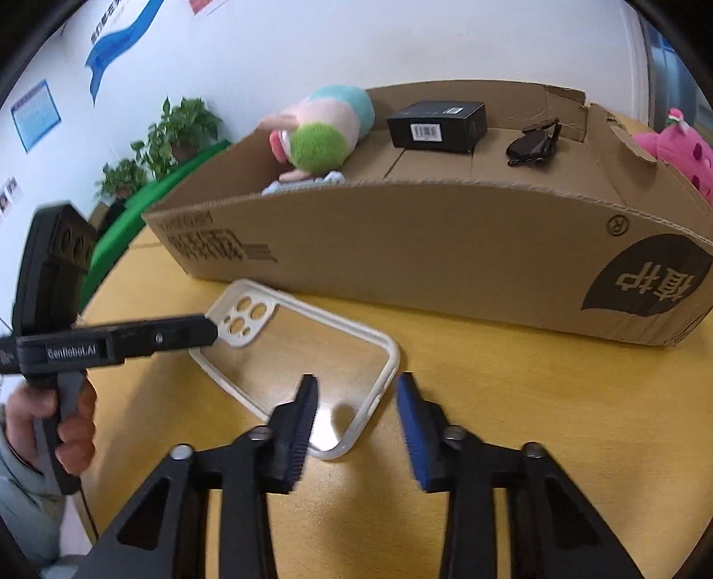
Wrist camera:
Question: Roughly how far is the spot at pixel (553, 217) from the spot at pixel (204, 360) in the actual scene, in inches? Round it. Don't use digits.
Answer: Nine inches.

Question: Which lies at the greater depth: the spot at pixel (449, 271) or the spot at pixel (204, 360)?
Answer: The spot at pixel (204, 360).

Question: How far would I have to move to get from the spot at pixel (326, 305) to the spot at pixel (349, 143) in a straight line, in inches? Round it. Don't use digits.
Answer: Eight inches.

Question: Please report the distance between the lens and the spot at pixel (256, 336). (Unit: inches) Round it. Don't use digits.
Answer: Seven inches.

